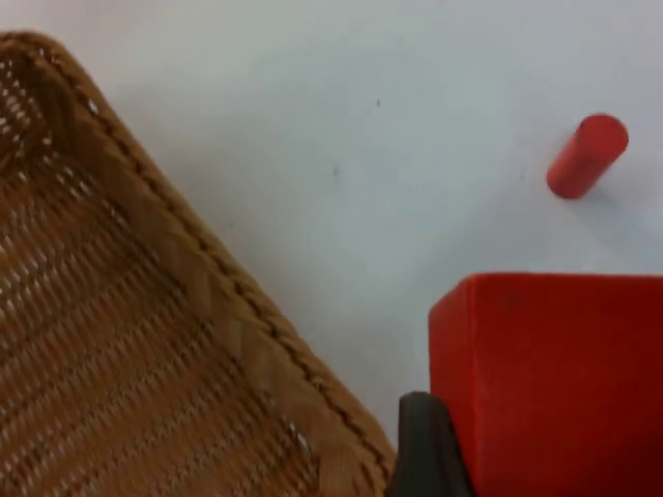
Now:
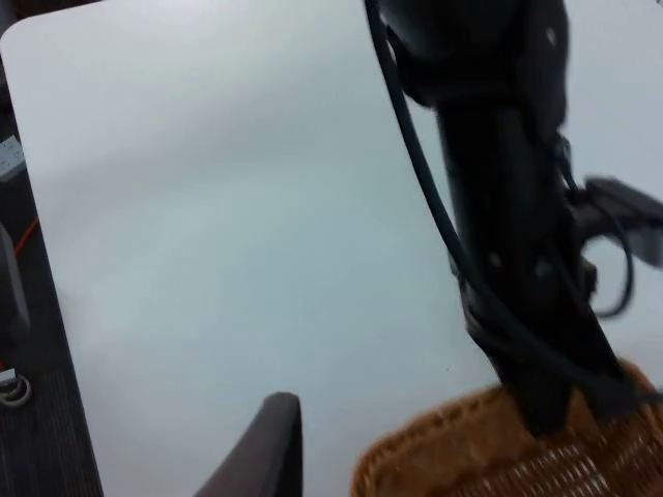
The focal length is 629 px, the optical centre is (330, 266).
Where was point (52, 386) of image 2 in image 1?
out of view
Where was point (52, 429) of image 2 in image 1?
out of view
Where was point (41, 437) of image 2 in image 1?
out of view
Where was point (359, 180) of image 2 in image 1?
[82, 27]
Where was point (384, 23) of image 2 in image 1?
out of view
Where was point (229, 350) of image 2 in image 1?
out of view
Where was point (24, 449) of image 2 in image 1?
out of view
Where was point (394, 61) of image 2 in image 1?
out of view
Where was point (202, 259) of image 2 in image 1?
out of view
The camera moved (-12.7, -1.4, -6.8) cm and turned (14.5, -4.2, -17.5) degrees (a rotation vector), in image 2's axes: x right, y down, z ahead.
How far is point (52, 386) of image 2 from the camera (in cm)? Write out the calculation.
Match in image 1: out of view, so can't triangulate
Estimated depth ≈ 125.4 cm
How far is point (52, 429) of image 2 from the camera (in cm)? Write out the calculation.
Match in image 1: out of view, so can't triangulate
Estimated depth ≈ 121.5 cm
